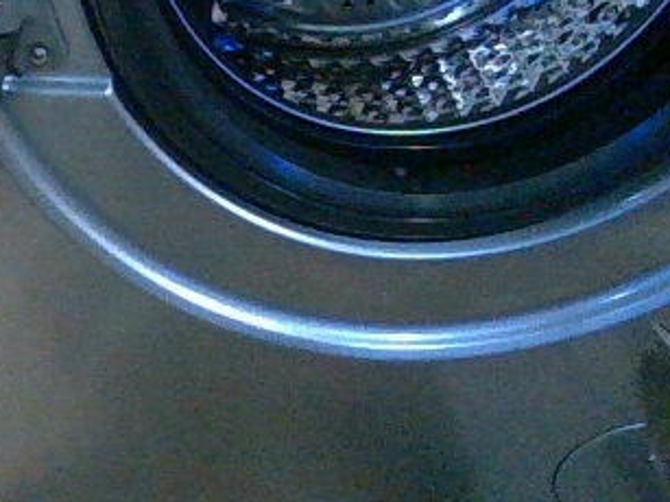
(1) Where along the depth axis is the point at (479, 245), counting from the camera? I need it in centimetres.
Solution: 53.3 cm
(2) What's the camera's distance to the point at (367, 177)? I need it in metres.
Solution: 0.525 m
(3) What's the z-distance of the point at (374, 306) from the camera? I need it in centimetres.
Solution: 55.1 cm
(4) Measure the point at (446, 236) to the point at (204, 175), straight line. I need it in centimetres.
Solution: 14.9 cm
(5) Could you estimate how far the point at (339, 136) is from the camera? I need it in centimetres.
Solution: 54.5 cm
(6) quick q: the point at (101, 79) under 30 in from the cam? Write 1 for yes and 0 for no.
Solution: 1
